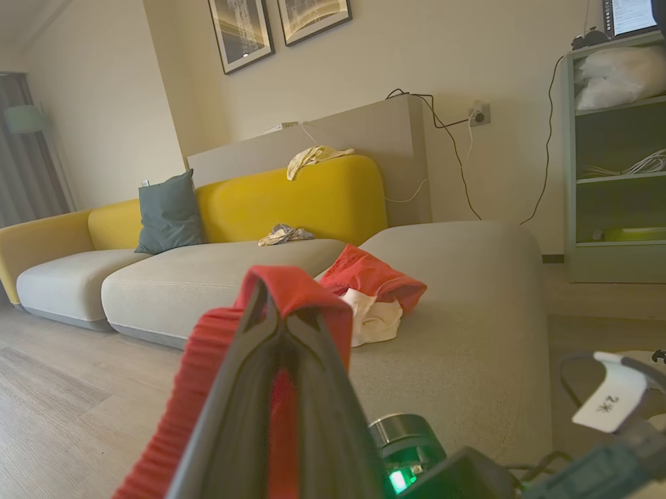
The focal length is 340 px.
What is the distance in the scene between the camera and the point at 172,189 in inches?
69.92

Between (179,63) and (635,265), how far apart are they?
2.669 m

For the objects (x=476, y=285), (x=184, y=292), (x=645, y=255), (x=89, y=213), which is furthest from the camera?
(x=89, y=213)

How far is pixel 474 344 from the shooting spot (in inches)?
21.60

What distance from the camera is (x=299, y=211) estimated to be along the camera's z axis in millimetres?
1525

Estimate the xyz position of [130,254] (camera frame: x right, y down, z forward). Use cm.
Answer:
(-115.3, 2.8, 181.2)

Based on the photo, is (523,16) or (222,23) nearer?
(523,16)

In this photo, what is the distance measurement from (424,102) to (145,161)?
1941 mm

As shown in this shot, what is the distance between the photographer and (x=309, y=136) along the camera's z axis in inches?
67.14

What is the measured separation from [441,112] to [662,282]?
111.1 centimetres

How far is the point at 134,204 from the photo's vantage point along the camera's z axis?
205.4 centimetres

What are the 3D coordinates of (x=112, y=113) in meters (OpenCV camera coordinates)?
(-1.665, -1.036, 2.346)

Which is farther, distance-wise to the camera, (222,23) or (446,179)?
(222,23)

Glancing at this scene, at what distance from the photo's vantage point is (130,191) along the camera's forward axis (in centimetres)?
252.0

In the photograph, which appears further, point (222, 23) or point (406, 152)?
point (222, 23)

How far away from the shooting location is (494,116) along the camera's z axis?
1595 millimetres

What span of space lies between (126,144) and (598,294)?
2911 millimetres

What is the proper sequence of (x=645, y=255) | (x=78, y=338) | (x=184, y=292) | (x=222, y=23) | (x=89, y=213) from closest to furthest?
1. (x=184, y=292)
2. (x=645, y=255)
3. (x=78, y=338)
4. (x=222, y=23)
5. (x=89, y=213)

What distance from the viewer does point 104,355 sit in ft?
4.786

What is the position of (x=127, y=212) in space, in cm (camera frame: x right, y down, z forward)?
(-135.3, -24.4, 208.9)

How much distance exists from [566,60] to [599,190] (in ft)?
1.721

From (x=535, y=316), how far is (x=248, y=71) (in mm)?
2078

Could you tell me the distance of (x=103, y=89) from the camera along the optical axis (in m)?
2.307
